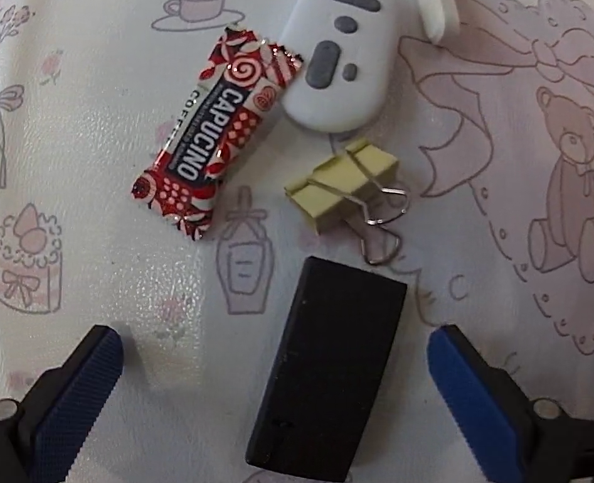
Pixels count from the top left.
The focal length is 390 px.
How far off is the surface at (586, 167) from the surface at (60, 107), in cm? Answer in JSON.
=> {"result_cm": 22.1}
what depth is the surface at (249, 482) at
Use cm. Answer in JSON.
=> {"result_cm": 11.0}
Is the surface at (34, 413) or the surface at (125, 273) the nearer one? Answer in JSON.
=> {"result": "surface at (34, 413)"}
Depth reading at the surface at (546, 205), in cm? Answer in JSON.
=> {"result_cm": 13.1}
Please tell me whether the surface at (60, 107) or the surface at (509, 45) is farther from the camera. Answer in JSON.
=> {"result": "surface at (509, 45)"}
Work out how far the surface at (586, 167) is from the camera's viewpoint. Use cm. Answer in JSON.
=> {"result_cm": 13.6}
